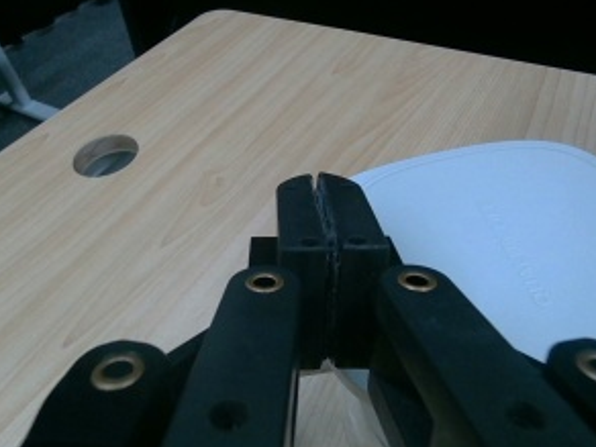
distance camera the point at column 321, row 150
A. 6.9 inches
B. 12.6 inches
B. 12.6 inches
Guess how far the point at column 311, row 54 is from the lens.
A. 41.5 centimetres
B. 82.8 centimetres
A. 41.5 centimetres
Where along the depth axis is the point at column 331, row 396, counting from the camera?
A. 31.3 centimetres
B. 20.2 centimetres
B. 20.2 centimetres
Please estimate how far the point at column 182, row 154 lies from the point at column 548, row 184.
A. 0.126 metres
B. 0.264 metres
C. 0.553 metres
B. 0.264 metres
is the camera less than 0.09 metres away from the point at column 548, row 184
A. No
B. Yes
A. No
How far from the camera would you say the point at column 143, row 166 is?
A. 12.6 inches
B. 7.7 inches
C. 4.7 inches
A. 12.6 inches
